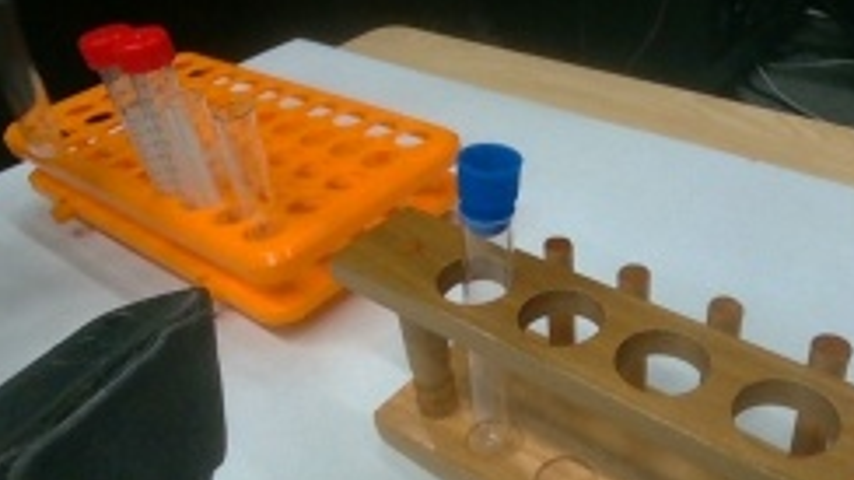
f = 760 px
Question: If the blue cap at (491, 162) were perfectly sharp in this shot, would any blur on the red cap at (145, 50) come from it being behind the focus or in front of the focus?
Answer: Behind the focus

Question: Which side edge of the image is the blue cap at (491, 162) not nearer to than the red cap at (145, 50), right or left?
Answer: Left

Question: To bring the red cap at (145, 50) to the middle of the view, should the image content be dragged right or left?
Answer: Right

Question: Suppose someone stood far beyond both objects, looking straight back toward the camera. Which would be nearer to them, the red cap at (145, 50) or the blue cap at (491, 162)?
Answer: The red cap

